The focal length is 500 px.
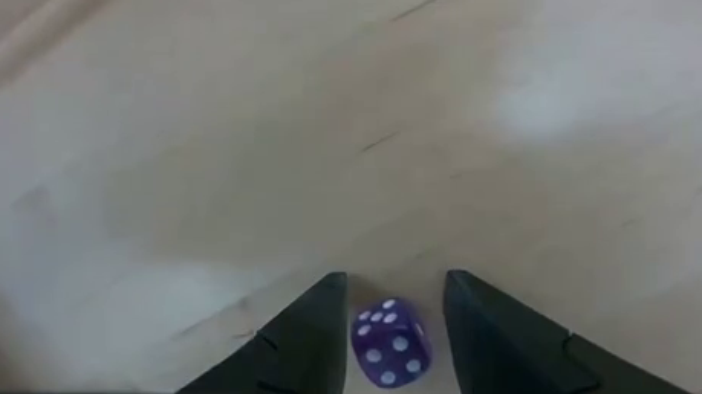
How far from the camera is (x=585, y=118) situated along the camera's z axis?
95 mm

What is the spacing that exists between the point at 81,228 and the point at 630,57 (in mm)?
116

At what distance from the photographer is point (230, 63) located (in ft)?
0.310

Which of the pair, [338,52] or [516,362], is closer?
[516,362]

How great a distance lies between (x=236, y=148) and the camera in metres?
0.100

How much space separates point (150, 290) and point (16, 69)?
0.171 feet

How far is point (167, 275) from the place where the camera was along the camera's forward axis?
0.357 feet

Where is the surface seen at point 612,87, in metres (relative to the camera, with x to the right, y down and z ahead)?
(0.050, -0.021, 0.093)

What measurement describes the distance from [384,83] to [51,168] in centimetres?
7.0

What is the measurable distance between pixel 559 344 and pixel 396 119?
0.049m

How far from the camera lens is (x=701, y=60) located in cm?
9.1

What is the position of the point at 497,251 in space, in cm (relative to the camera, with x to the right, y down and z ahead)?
(3.1, 1.1, 10.4)

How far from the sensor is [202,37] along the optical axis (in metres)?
0.093

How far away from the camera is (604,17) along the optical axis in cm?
9.0

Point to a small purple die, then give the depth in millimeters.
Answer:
(390, 344), 101 millimeters

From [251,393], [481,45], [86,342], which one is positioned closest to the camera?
[251,393]

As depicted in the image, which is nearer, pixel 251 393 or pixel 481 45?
pixel 251 393

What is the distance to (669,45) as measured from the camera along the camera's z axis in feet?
0.297
